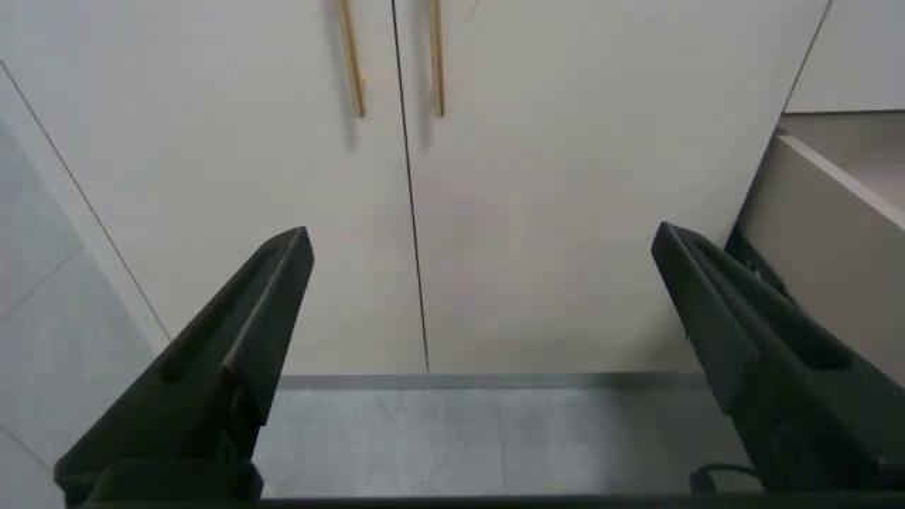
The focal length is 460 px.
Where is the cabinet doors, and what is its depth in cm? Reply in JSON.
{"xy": [567, 184], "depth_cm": 54.5}
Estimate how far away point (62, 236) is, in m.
0.56
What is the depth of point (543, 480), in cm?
72.7
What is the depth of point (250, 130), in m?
0.50
